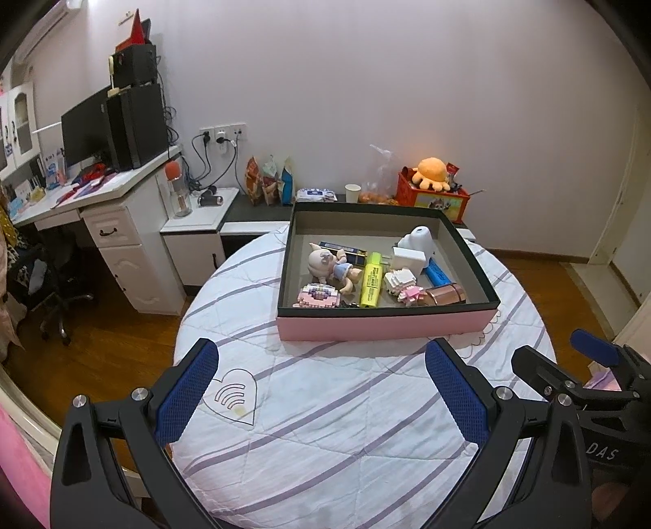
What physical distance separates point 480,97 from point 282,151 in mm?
1090

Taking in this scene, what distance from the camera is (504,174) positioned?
1142mm

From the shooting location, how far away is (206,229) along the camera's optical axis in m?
0.97

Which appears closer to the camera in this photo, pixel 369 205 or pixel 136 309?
pixel 369 205

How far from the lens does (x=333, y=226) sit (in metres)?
0.45

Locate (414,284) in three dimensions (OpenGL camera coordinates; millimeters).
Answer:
(133, -23, -333)

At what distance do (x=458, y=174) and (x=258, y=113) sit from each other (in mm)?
1096

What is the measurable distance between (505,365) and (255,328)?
0.34 meters

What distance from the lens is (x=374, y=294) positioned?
33.0cm

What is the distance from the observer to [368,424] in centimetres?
21.5

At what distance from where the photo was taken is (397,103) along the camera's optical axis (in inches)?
37.59

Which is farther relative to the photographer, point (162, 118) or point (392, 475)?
point (162, 118)

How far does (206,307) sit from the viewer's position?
1.053ft

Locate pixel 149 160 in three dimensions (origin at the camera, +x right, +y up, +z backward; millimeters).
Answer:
(-764, 480, -856)

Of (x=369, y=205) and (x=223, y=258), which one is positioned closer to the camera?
(x=369, y=205)

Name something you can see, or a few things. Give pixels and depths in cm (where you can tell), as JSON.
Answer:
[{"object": "striped white quilt", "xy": [325, 406], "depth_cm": 23.0}, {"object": "white charger", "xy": [409, 258], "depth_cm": 34.6}, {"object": "pig figurine", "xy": [325, 263], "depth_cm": 33.0}, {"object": "rose-gold cylinder", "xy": [445, 293], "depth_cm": 28.8}, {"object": "white desk", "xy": [101, 191]}, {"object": "yellow highlighter", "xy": [372, 281], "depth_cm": 34.6}]

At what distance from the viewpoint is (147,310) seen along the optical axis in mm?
1120

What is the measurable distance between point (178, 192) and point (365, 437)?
44.84 inches
